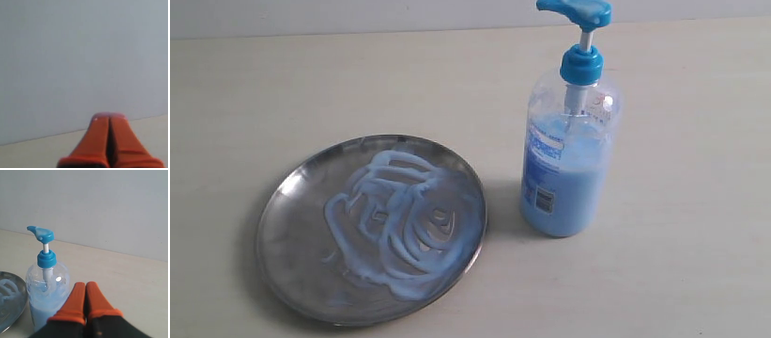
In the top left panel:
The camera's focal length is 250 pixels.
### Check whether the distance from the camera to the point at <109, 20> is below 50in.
Yes

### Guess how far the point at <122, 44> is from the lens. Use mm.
Approx. 739mm

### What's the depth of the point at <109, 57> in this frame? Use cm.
Approx. 74.2cm

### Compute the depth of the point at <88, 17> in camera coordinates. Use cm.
Approx. 66.9cm

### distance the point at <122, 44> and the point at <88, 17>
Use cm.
Approx. 14.0cm

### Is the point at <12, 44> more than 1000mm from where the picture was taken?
No

